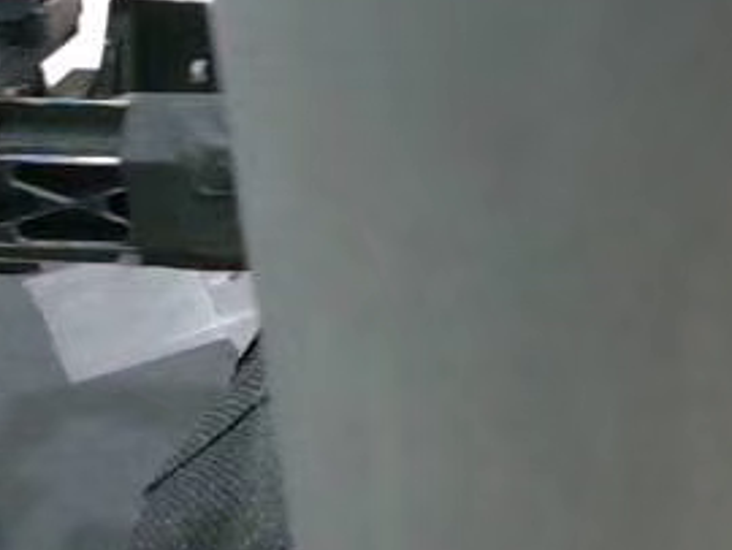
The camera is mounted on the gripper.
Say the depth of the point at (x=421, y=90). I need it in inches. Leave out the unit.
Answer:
1.9
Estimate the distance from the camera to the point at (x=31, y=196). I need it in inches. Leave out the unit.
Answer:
7.2
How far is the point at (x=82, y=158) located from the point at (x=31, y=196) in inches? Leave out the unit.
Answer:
0.4
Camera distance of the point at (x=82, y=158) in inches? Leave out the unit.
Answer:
7.1
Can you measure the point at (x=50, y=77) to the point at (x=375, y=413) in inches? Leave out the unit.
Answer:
6.0
